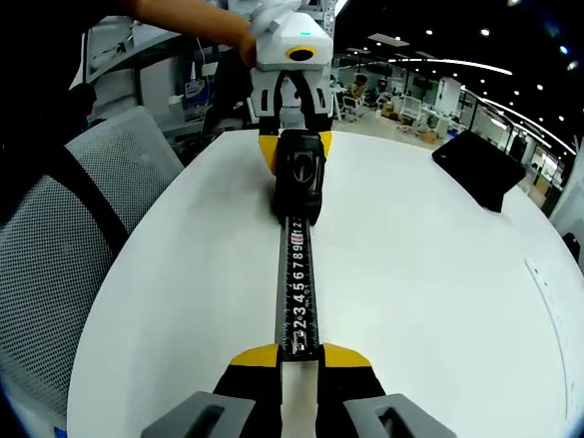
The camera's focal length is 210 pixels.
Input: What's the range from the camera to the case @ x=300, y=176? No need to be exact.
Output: 20 cm
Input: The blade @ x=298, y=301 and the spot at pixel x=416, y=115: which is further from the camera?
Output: the spot at pixel x=416, y=115
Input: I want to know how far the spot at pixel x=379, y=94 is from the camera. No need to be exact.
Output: 435 cm
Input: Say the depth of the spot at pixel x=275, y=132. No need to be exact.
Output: 22 cm
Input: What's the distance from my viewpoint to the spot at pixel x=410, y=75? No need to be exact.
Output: 382 cm
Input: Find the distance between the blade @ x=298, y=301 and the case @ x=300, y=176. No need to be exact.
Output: 11 cm
